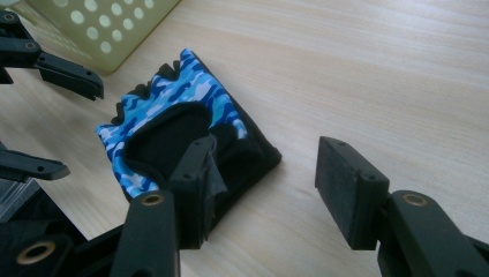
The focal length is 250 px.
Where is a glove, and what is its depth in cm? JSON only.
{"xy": [180, 110], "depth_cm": 16.3}
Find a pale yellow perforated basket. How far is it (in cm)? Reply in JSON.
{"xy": [93, 31], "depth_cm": 20.7}
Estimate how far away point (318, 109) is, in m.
0.159
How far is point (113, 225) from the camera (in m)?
0.167
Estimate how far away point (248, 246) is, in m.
0.134
